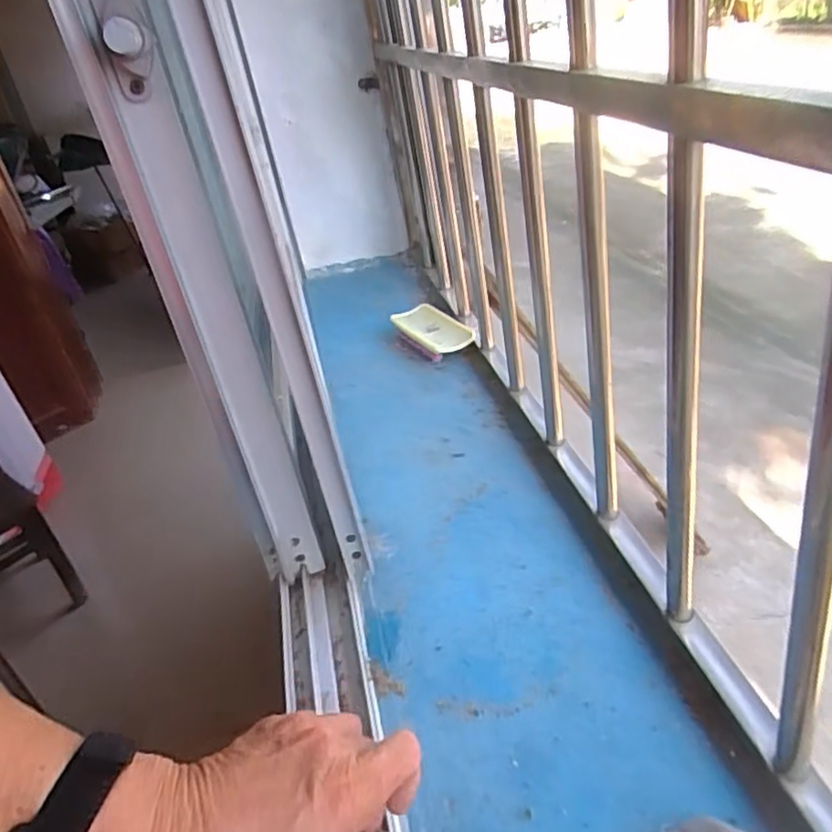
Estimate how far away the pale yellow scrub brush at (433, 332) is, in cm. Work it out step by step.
Edges: (390, 316), (476, 340)
Physical size across the line of sight ≈ 12.3 cm
Size in the image = √((476 - 390)² + (340 - 316)²) = 89 px
Focal length ≈ 660 px
Depth = focal length × physical size / size in the image = 660 × 12.3 / 89 = 91.2 cm
